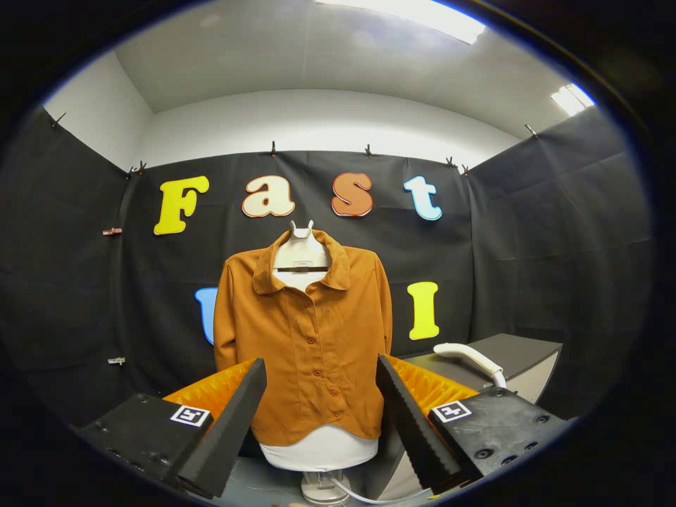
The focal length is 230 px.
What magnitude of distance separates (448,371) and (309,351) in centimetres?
37.7

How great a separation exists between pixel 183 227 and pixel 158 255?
0.176 meters

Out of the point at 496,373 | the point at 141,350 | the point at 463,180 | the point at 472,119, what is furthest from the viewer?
the point at 472,119

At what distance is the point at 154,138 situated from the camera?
1.151 meters

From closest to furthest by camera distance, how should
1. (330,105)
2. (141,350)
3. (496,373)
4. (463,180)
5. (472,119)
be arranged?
(496,373)
(141,350)
(463,180)
(330,105)
(472,119)

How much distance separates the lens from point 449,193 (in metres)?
1.213

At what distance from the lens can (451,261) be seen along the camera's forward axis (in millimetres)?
1131

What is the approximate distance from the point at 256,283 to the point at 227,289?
76 mm

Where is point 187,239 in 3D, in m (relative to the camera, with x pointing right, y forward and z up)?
(-0.609, 0.797, 0.075)

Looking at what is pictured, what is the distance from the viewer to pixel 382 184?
3.639 ft

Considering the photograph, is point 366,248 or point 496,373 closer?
point 496,373

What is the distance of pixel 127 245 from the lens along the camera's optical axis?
69.2cm

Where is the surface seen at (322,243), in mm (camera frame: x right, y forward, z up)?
(-38, 580, 28)

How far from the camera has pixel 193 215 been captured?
82.4 cm

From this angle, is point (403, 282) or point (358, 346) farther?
point (403, 282)

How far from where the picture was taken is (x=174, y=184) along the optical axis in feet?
2.699

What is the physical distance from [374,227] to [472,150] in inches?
63.32

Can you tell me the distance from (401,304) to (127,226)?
4.409 feet

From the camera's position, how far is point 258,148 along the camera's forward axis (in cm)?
107.5

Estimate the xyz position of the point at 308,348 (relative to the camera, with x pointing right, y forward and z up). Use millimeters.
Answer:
(-63, 473, -243)

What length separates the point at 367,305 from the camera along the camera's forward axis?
20.75 inches

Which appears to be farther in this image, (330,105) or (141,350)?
(330,105)

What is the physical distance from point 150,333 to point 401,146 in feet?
5.753
